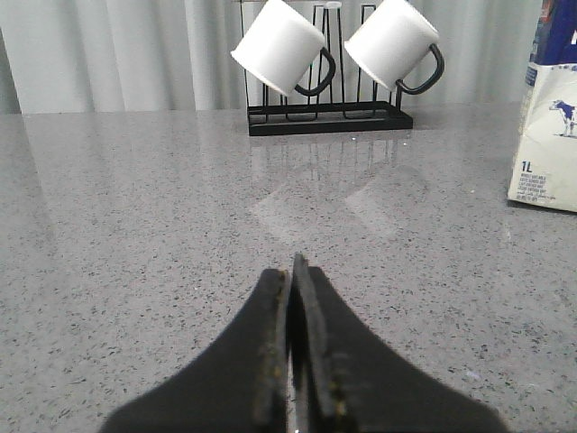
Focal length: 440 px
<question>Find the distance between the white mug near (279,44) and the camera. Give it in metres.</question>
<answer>0.52</answer>
